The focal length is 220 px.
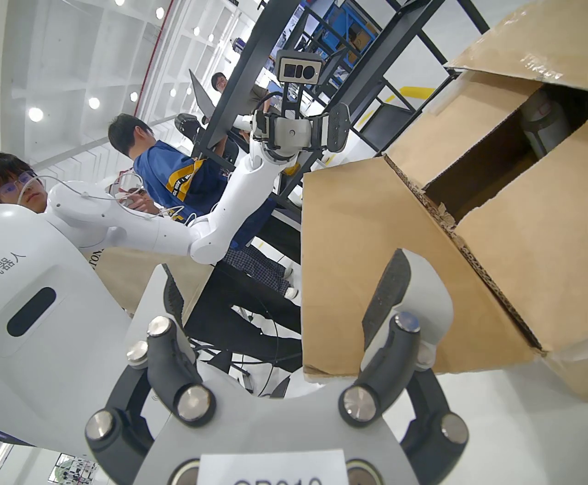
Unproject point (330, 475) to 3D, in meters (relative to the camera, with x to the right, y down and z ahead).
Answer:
(0.008, 0.049, 0.043)

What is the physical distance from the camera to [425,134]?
24.5 centimetres

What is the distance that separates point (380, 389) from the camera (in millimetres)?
58

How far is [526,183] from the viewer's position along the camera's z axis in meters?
0.131

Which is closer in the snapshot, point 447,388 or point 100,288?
point 447,388

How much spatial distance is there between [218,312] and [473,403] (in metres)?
0.841

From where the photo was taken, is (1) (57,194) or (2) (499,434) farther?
(1) (57,194)

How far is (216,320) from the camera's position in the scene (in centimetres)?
88.9

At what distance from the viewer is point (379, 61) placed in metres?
0.608

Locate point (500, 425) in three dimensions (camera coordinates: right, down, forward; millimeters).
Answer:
(210, 183, 198)

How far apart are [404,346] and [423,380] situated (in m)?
0.020

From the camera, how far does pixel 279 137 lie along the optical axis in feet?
1.097

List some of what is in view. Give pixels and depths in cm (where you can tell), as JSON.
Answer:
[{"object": "canister", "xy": [546, 123]}, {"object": "box", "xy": [500, 258], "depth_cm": 12.9}]

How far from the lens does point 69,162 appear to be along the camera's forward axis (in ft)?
9.452

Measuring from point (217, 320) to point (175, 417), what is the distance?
0.922 m

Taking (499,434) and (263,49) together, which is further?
(263,49)

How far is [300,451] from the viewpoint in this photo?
48mm

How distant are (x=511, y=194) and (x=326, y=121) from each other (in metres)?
0.243
